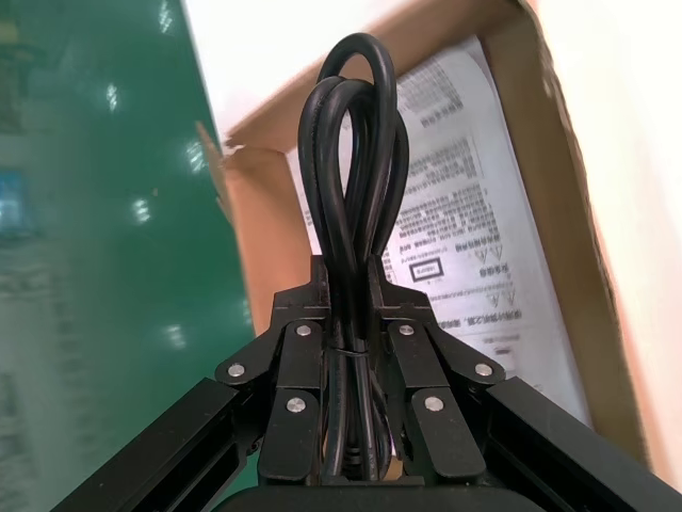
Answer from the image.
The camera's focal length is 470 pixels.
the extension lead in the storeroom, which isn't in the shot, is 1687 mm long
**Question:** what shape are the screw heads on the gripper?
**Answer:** round

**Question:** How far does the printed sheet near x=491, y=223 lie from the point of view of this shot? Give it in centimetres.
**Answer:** 23.3

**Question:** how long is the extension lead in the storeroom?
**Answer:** the extension lead in the storeroom is 1687 mm long.

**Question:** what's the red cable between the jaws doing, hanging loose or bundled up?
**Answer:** it's bundled up, but it's black

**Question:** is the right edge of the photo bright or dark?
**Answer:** very bright, nearly washed out

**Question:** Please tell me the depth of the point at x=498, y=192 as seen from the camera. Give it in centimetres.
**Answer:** 22.7

